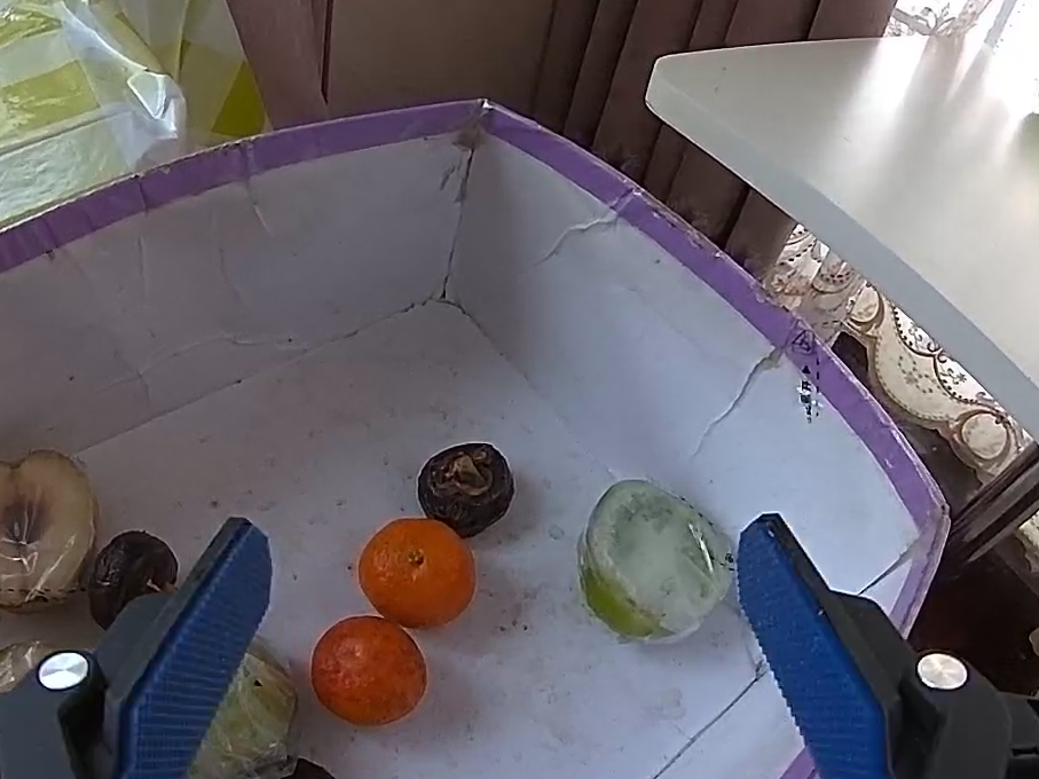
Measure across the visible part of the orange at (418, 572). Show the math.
Actual size ≈ 4.2 cm
Edge pixels: (357, 572), (474, 572)
Size in the image = 474 − 357 = 117 px
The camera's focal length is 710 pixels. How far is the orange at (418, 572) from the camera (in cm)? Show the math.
Distance from the camera = focal length × actual size ÷ size in the image = 710 × 4.2 ÷ 117 = 25.5 cm
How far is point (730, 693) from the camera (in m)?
0.248
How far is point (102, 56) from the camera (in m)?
0.273
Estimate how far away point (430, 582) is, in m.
0.233
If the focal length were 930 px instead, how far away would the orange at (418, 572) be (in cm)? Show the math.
Distance from the camera = focal length × actual size ÷ size in the image = 930 × 4.2 ÷ 117 = 33.4 cm
